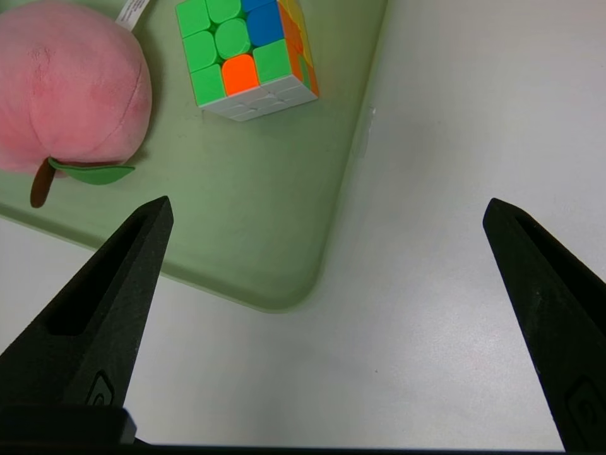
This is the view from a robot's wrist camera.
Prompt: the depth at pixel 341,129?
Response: 25.1 cm

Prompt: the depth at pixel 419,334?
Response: 25.0 cm

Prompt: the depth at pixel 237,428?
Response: 28.9 cm

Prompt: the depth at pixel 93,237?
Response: 30.6 cm

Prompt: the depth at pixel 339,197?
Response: 25.5 cm

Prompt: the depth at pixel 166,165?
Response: 28.5 cm

